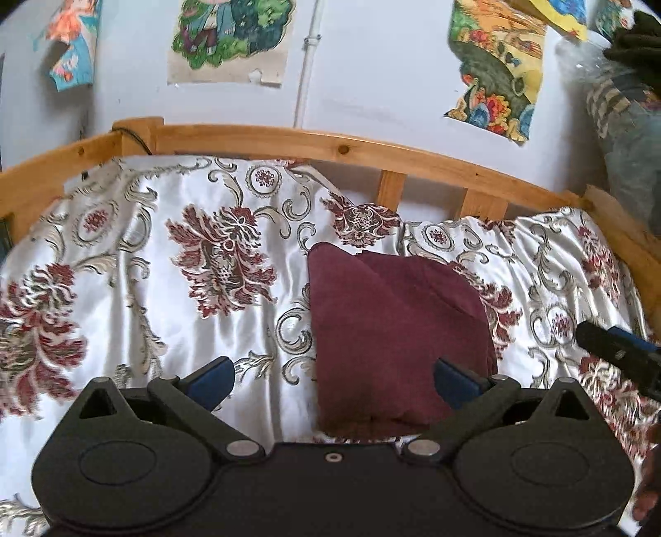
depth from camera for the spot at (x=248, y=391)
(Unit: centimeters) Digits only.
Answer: 28.2
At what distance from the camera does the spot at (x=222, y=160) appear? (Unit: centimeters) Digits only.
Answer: 47.7
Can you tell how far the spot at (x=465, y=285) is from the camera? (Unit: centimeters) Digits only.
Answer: 39.1
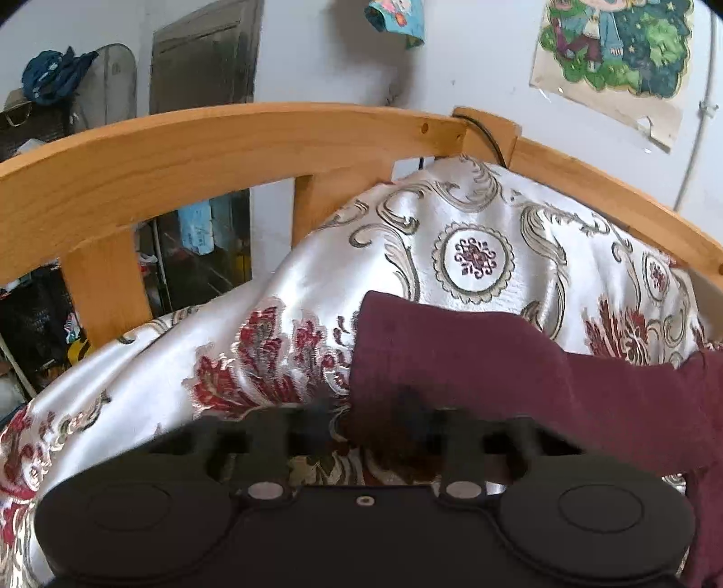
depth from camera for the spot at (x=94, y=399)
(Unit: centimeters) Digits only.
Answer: 11.3
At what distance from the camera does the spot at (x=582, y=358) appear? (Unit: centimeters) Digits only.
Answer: 21.3
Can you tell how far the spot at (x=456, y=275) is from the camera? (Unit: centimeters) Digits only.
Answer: 23.6
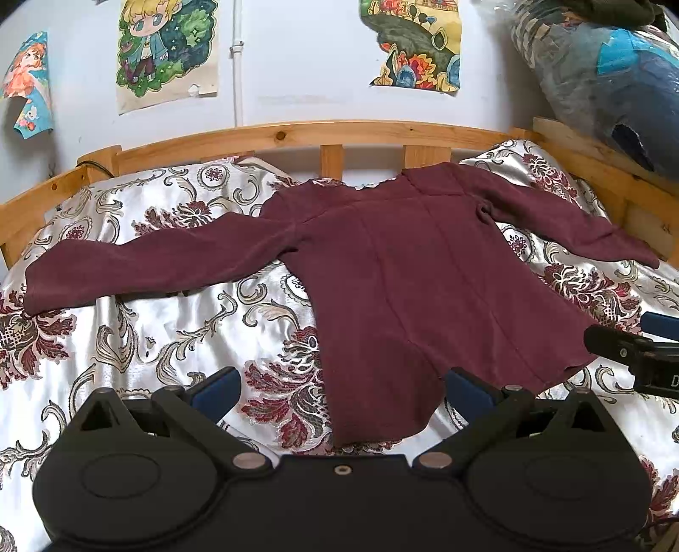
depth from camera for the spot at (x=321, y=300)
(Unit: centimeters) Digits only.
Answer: 39.8
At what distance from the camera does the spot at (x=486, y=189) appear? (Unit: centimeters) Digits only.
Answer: 53.5
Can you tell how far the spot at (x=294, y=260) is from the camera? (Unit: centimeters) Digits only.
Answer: 46.1
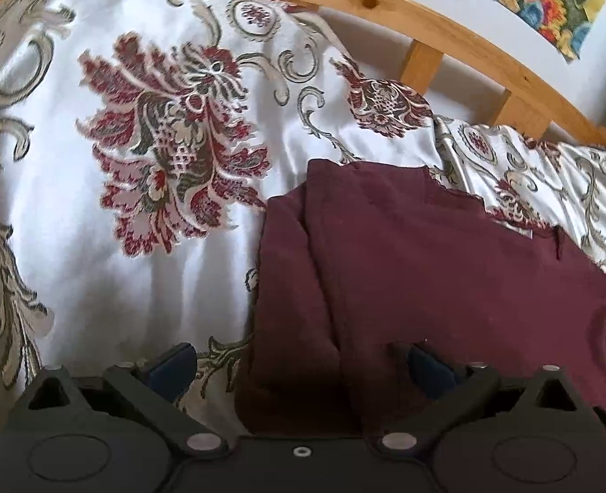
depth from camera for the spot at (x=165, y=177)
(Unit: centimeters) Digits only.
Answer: 18.8
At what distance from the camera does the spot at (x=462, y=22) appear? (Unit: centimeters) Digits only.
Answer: 41.1
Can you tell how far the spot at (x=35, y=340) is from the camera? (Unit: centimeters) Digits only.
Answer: 10.5
